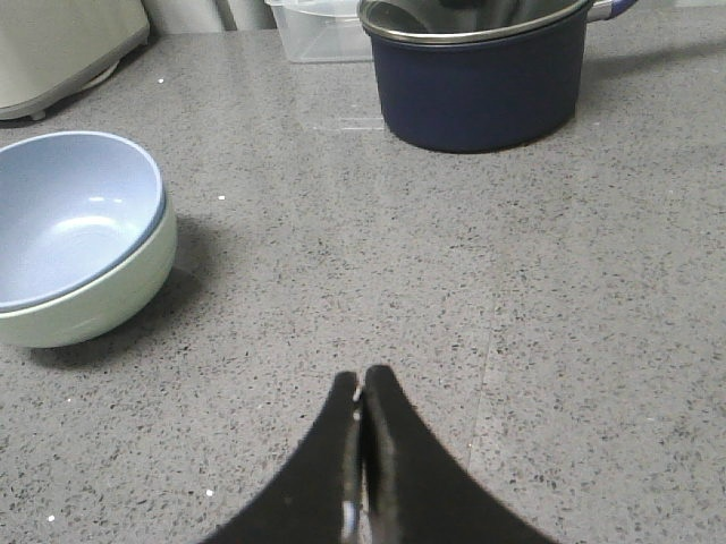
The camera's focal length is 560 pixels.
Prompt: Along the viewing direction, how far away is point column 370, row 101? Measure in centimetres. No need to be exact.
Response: About 51 cm.

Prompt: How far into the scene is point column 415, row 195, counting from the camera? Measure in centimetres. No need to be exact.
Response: About 39 cm from the camera.

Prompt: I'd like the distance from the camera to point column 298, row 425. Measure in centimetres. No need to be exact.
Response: About 27 cm.

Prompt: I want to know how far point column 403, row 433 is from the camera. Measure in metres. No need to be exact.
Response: I'd estimate 0.09 m.

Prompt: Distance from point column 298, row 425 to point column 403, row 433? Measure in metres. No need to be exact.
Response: Around 0.19 m.

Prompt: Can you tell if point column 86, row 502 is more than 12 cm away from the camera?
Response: yes

